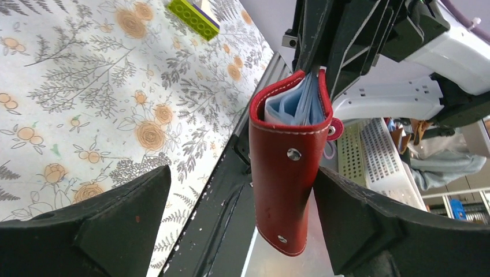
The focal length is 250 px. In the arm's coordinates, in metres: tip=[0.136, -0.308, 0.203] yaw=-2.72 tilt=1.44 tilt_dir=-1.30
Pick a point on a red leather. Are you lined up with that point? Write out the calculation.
Red leather: pixel (283, 176)
Where the gripper would land if it went straight down: (109, 217)
Error right in the image ≈ -0.007 m (measured in the arm's xy plane; from this camera angle, the point appears right of the landing spot)
Error up in the image ≈ -0.013 m (measured in the arm's xy plane; from this camera angle, the point appears above the landing spot)
Image right, in the arm's axes = (cos(yaw), sin(yaw)) = (cos(-2.72), sin(-2.72)) = (-0.912, -0.409)
Image up, in the arm's axes = (-sin(yaw), cos(yaw)) = (0.409, -0.912)
Move = error right × image right + error up × image up = -0.007 × (-0.912, -0.409) + (-0.013) × (0.409, -0.912) = (0.001, 0.015) m
New position = tip + move = (0.136, -0.308) + (0.001, 0.015) = (0.137, -0.293) m
Length of the move = √(0.001² + 0.015²) = 0.015 m
Lined up (within 0.02 m)? 0.015 < 0.02, so yes
